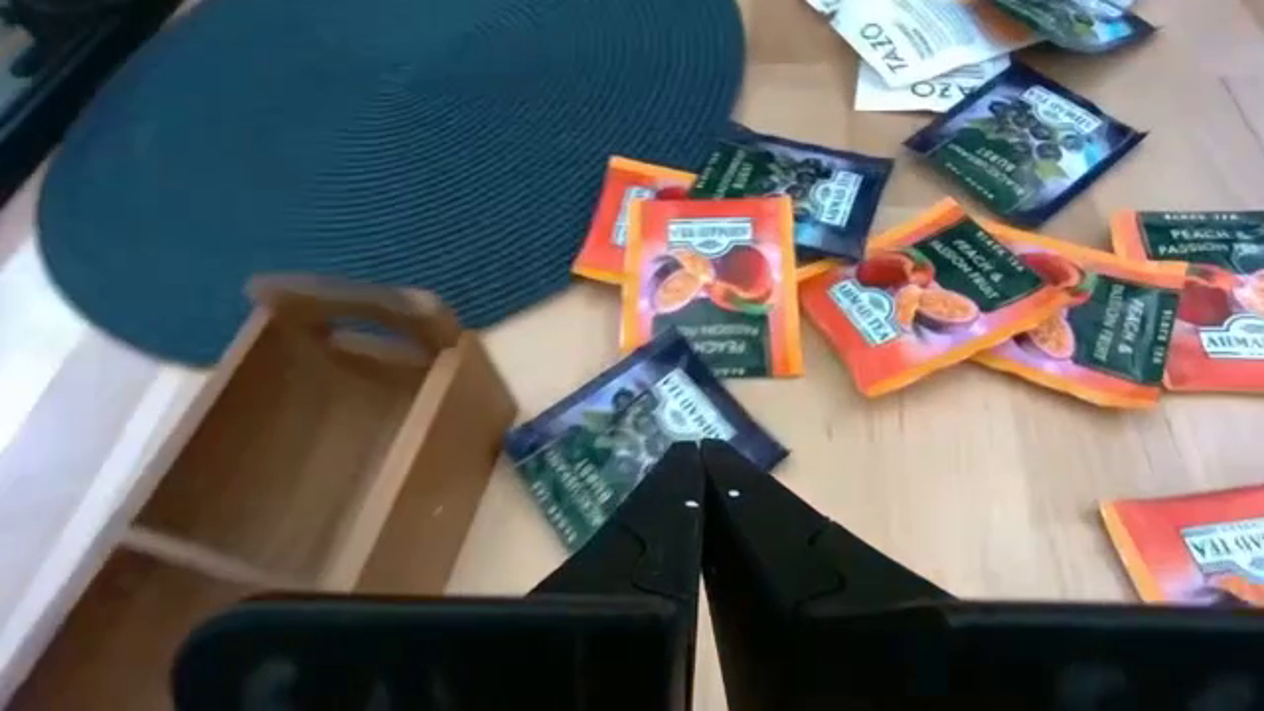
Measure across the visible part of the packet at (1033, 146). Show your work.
True span ≈ 6.4 cm
Edge pixels: (968, 98), (1087, 187)
Span in pixels = sqrt((1087 - 968)^2 + (187 - 98)^2) = 149 px
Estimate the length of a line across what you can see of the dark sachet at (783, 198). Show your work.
True span ≈ 7.5 cm
Edge pixels: (697, 180), (874, 218)
Span in pixels = sqrt((874 - 697)^2 + (218 - 180)^2) = 181 px
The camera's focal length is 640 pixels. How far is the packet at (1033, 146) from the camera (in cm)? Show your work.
Depth = focal length * true span / span in pixels = 640 * 6.4 / 149 = 27.5 cm
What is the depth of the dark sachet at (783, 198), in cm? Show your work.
Depth = focal length * true span / span in pixels = 640 * 7.5 / 181 = 26.5 cm
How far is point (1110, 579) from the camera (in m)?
0.180
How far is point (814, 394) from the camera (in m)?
0.223
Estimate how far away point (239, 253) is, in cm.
29.3
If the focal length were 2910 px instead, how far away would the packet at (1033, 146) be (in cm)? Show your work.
Depth = focal length * true span / span in pixels = 2910 * 6.4 / 149 = 125.0 cm
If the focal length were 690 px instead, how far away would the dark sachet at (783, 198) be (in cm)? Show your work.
Depth = focal length * true span / span in pixels = 690 * 7.5 / 181 = 28.6 cm
